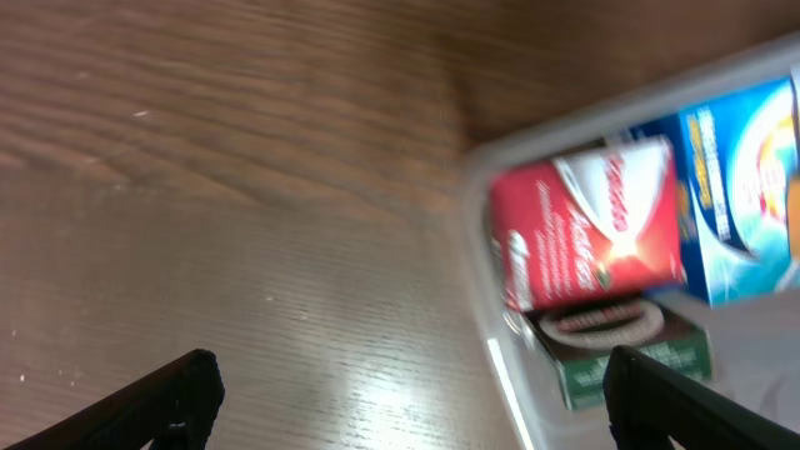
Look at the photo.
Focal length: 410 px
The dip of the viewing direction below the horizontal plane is 83 deg.
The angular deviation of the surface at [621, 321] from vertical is 8 deg.
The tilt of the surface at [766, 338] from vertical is 89 deg.
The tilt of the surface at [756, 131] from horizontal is 4 deg.
